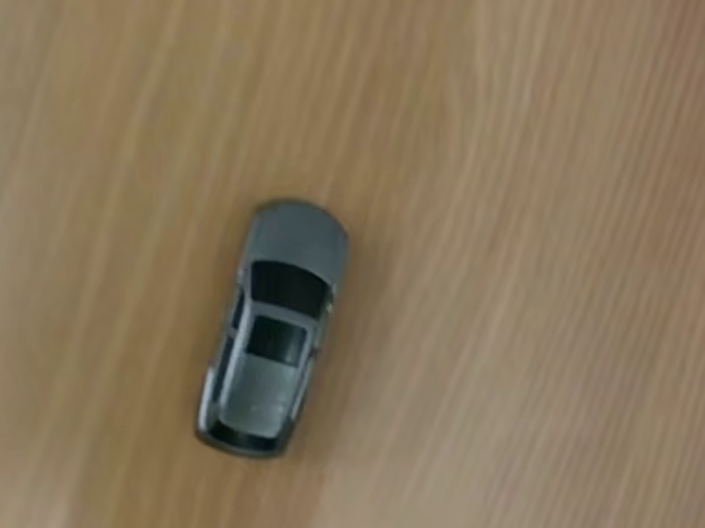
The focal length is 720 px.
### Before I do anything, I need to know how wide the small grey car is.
2.5 centimetres

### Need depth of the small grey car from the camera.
17.6 centimetres

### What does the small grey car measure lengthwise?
6.8 centimetres

